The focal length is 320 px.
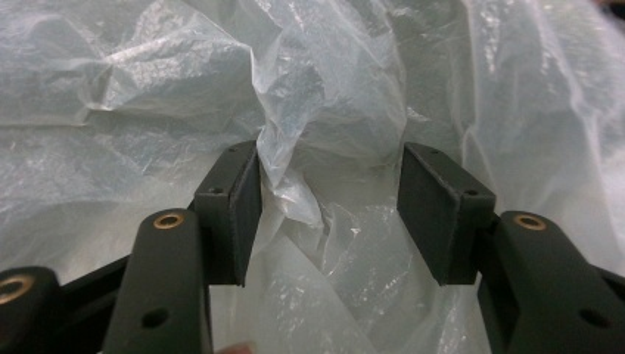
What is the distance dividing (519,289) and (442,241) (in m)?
0.03

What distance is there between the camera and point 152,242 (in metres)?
0.07

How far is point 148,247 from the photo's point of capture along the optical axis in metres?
0.07

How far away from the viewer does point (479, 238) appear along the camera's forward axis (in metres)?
0.08

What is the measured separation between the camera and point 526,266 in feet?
0.20

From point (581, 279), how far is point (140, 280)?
8.1cm

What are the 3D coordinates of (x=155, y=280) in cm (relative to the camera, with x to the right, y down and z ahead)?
(-2.9, 1.9, 5.8)

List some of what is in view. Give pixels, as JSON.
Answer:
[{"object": "white plastic liner", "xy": [295, 177]}]

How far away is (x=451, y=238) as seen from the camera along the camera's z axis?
8.3 cm

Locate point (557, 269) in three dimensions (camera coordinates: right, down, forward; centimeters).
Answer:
(4.7, 1.8, 6.1)

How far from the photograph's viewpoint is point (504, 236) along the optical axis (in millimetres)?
72

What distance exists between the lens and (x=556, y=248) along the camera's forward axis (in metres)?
0.07

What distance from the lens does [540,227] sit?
0.07 metres
